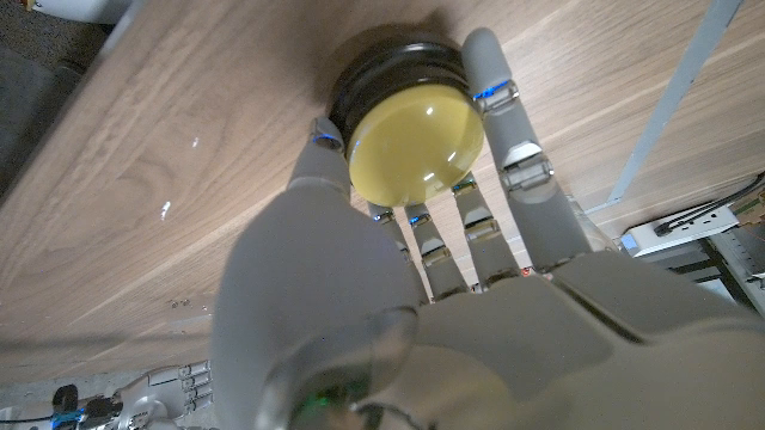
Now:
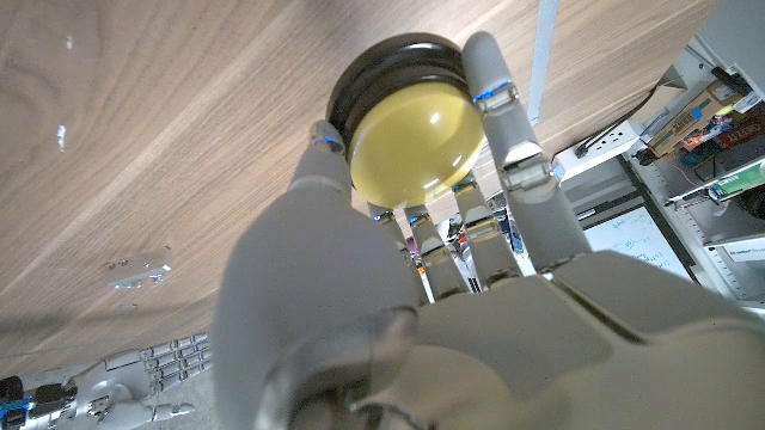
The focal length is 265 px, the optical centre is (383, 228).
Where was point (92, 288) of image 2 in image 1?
[152, 317]
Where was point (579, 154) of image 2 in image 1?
[659, 233]
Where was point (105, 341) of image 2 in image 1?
[150, 355]
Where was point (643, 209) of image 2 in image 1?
[718, 282]
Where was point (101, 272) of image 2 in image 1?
[163, 307]
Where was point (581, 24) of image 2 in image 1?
[698, 119]
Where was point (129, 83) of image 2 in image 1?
[235, 171]
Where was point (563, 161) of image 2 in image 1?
[638, 236]
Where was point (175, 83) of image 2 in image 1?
[275, 170]
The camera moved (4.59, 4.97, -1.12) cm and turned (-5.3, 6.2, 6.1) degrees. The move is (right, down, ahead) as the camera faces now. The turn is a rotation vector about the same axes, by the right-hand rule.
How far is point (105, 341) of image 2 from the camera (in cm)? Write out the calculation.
Same point in image 1: (150, 355)
Lens distortion: small, but non-square pixels can throw off triangulation
Estimated depth ≈ 64.2 cm
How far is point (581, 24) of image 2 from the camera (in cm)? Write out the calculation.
Same point in image 1: (698, 119)
Lens distortion: small, but non-square pixels can throw off triangulation
Estimated depth ≈ 27.5 cm
